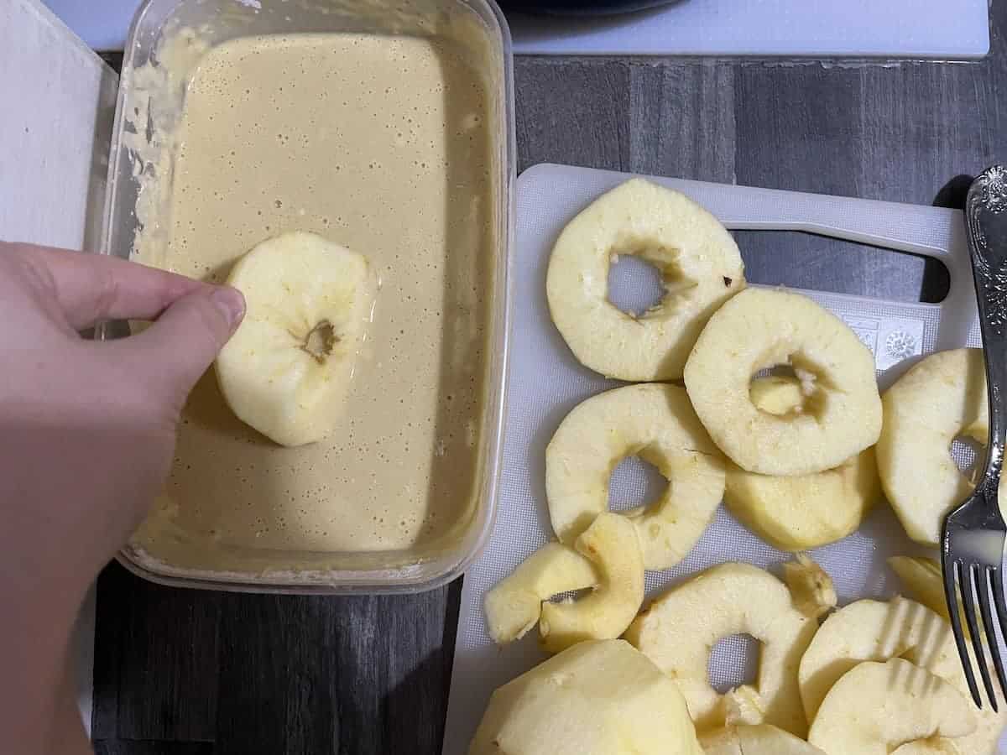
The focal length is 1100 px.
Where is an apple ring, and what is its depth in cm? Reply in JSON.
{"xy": [665, 248], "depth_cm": 41.6}
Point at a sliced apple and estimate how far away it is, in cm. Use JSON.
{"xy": [726, 617], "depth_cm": 40.2}
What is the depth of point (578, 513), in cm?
40.6
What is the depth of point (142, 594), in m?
0.425
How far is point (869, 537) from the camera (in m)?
0.418
